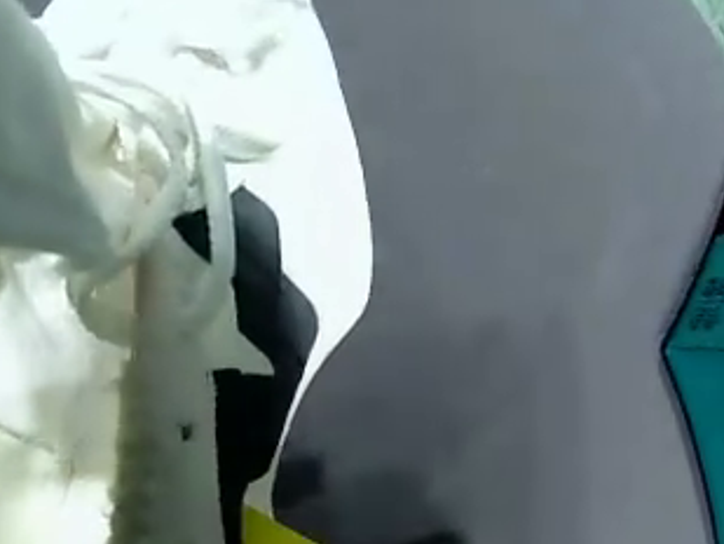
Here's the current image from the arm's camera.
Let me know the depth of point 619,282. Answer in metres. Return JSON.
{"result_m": 0.287}

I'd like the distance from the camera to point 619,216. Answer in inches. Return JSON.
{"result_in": 11.5}

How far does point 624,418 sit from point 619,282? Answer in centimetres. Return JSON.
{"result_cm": 8.4}

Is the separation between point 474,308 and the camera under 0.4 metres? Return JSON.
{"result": true}

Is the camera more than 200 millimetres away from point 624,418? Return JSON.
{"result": true}

